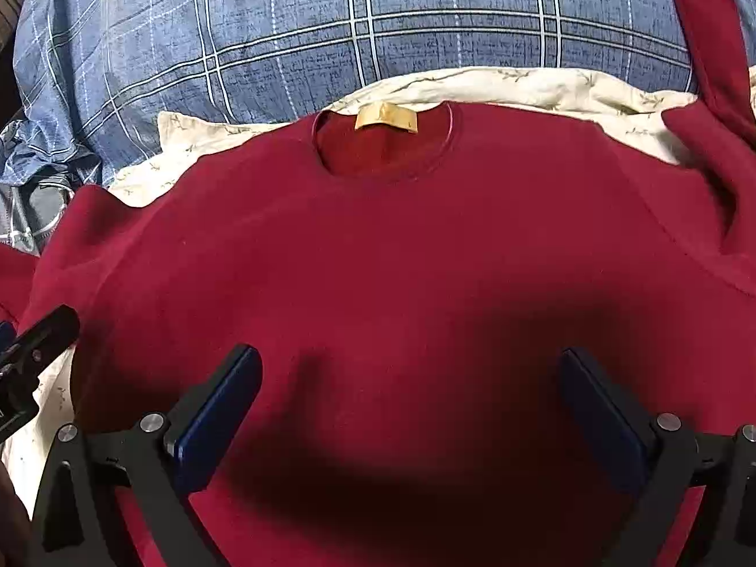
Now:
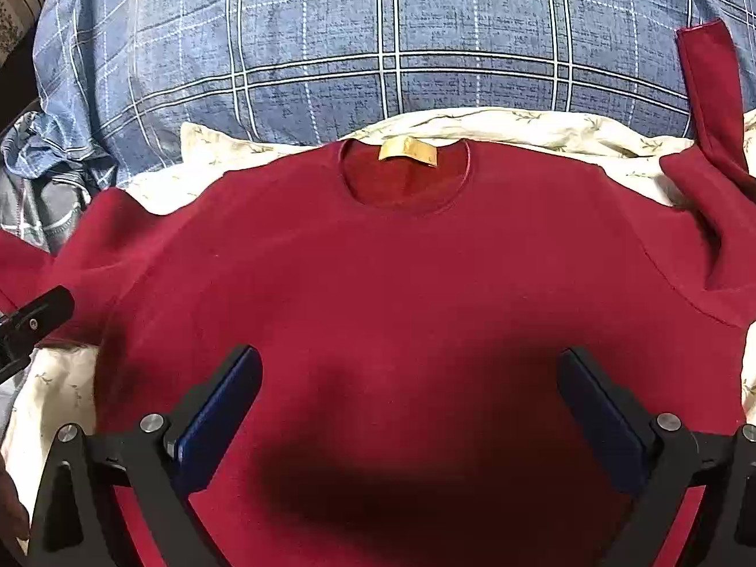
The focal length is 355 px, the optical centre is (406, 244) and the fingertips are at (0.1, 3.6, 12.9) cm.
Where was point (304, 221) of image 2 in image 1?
[274, 199]
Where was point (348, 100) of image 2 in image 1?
[323, 72]
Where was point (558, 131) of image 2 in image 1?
[549, 89]
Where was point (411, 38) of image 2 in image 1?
[383, 1]
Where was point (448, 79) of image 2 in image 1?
[426, 40]
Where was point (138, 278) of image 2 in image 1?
[113, 272]
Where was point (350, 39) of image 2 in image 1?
[320, 8]
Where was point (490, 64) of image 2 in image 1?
[470, 22]
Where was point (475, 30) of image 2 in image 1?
out of view
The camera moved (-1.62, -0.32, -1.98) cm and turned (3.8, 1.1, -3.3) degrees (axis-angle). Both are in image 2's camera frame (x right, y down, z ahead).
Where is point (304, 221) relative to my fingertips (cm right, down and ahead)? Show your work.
In image 1: (274, 199)
Lens distortion: too large to triangulate
Estimated depth ≈ 22.0 cm
Right of the camera ≈ -6.5 cm
Down from the camera ≈ -1.5 cm
From the fingertips = (right, down, depth) - fingertips = (-6.5, -1.5, 22.0) - (0.1, 3.6, 12.9) = (-6.6, -5.1, 9.1) cm
Would closing now pinch that exact spot? no
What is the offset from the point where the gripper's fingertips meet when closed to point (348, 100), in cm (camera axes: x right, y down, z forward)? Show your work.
In image 1: (323, 72)
Lens distortion: too large to triangulate
Estimated depth ≈ 30.3 cm
Right of the camera ≈ -5.3 cm
Down from the camera ≈ -13.1 cm
From the fingertips = (right, down, depth) - fingertips = (-5.3, -13.1, 30.3) - (0.1, 3.6, 12.9) = (-5.4, -16.7, 17.4) cm
Would closing now pinch that exact spot? no
